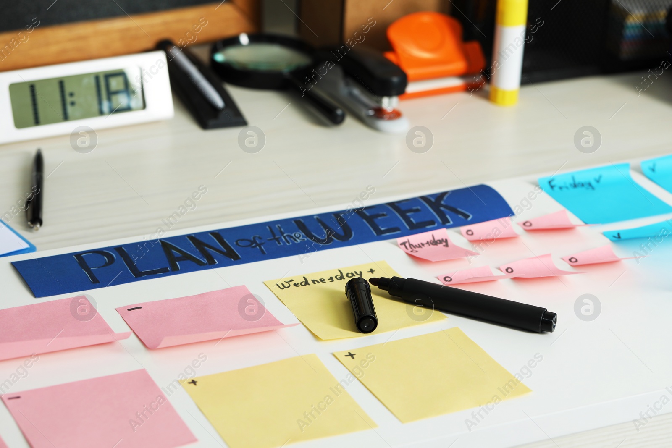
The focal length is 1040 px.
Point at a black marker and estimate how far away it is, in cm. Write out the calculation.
Position in the image: (470, 303)
Opposite edges: (369, 281), (556, 322)
Apparent span = √((556 − 369)² + (322 − 281)²) = 191 px
Real span ≈ 11.0 cm
Depth = focal length × real span / apparent span = 1040 × 11.0 / 191 = 59.9 cm
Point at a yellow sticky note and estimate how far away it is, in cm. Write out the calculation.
Position in the image: (431, 374)
Opposite edges: (334, 355), (529, 389)
Apparent span = √((529 − 334)² + (389 − 355)²) = 198 px
Real span ≈ 10.7 cm
Depth = focal length × real span / apparent span = 1040 × 10.7 / 198 = 56.2 cm
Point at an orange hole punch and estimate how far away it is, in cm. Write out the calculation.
Position in the image: (434, 55)
Opposite edges: (389, 25), (481, 85)
Apparent span = √((481 − 389)² + (85 − 25)²) = 110 px
Real span ≈ 9.1 cm
Depth = focal length × real span / apparent span = 1040 × 9.1 / 110 = 86.0 cm
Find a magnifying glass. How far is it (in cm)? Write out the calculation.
Position in the image: (272, 68)
Opposite edges: (216, 42), (345, 113)
Apparent span = √((345 − 216)² + (113 − 42)²) = 147 px
Real span ≈ 12.5 cm
Depth = focal length × real span / apparent span = 1040 × 12.5 / 147 = 88.4 cm
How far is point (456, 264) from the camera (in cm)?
64.0
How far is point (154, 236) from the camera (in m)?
0.663
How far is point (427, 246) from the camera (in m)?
0.655
